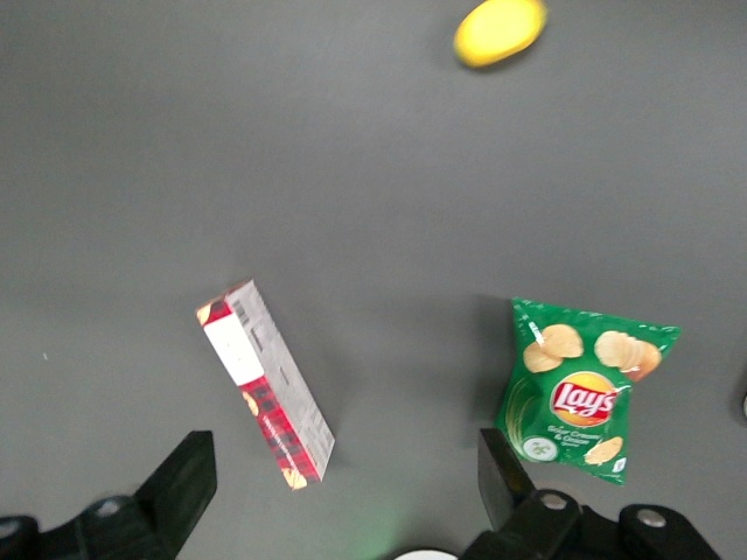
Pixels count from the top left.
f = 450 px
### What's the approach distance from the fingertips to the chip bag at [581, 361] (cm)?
27.0

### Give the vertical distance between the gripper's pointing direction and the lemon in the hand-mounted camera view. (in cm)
up: 24.0

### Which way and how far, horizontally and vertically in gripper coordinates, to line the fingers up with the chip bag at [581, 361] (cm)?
right: 21.4, down: 6.7

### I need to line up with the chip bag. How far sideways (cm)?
right: 21.4

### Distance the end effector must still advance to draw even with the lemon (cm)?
28.3

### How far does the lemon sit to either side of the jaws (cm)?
right: 12.3

